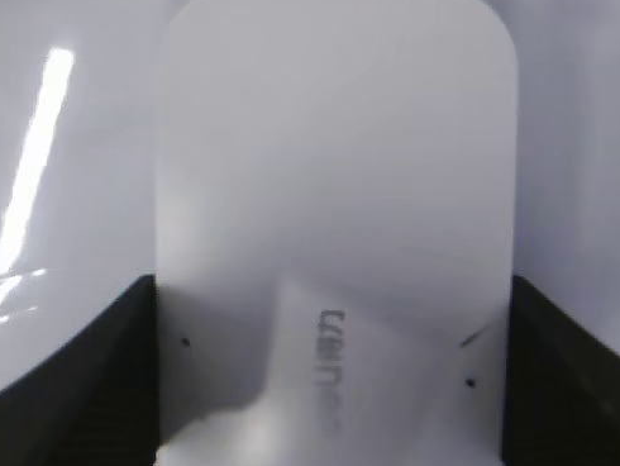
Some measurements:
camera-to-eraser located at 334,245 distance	10 cm
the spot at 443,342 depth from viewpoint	11 cm
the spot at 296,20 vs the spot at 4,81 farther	the spot at 4,81
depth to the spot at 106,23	14 cm
